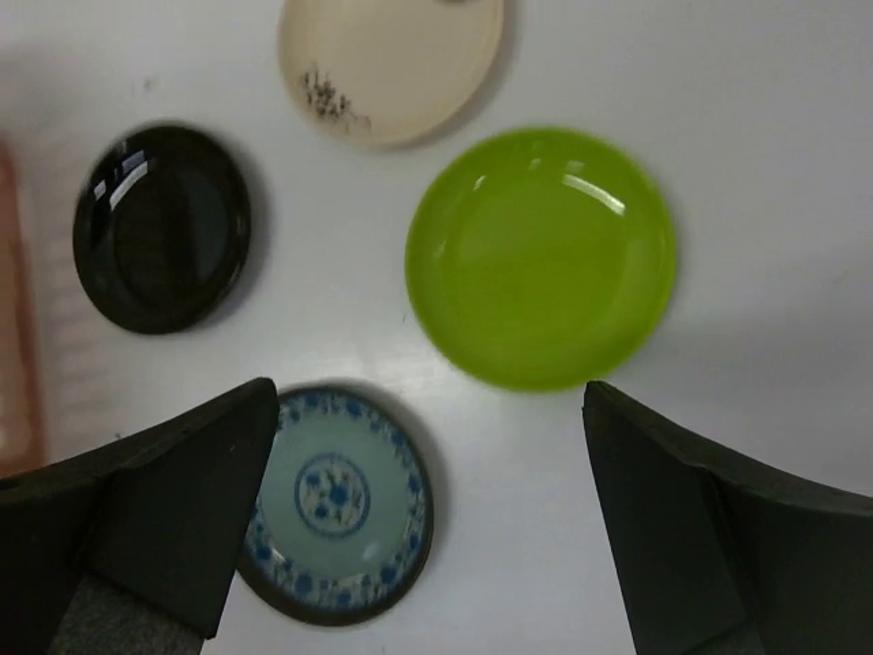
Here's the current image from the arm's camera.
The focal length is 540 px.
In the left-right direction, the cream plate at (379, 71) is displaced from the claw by 0.04 m to the left.
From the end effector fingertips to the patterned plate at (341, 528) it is 0.23 m.
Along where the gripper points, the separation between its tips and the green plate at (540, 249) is 0.15 m.
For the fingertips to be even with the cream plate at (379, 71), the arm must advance 0.27 m.
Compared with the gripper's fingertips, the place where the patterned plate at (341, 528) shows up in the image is lower.
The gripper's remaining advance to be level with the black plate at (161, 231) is 0.21 m.
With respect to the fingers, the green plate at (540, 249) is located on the right.
